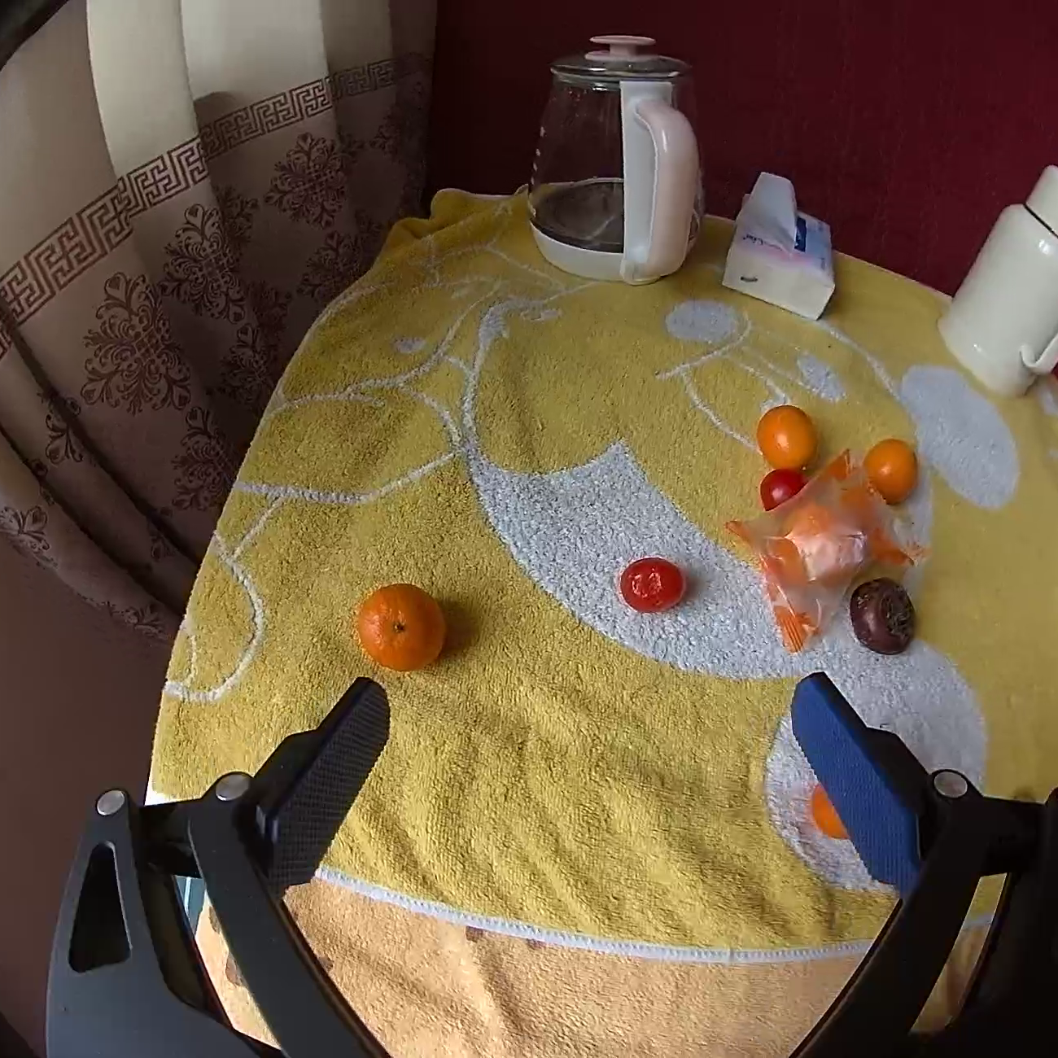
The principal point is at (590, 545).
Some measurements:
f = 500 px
camera frame is x right, y down, z forward. where is the tissue pack, in centimeters?
Answer: [15.8, -23.4, 33.7]
Tell me the x, y and z of the mandarin as seen from the camera, in centimeters, with x right, y down, z forward.
Answer: [-8.0, 3.8, 20.1]
